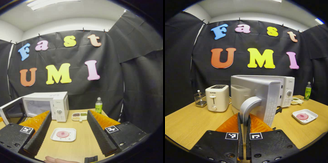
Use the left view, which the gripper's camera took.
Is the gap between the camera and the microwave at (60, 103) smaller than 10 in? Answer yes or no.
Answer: No
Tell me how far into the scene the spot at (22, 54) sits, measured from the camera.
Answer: Close to 34.1 in.
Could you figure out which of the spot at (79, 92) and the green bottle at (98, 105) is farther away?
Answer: Looks like the spot at (79, 92).
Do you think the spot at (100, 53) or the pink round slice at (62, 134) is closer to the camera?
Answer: Closer: the pink round slice at (62, 134)
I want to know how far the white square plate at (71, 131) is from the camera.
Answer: Around 15.6 in.
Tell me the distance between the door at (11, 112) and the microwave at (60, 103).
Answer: Best guess: 17.4 in.
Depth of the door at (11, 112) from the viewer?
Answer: Approximately 12.6 in.
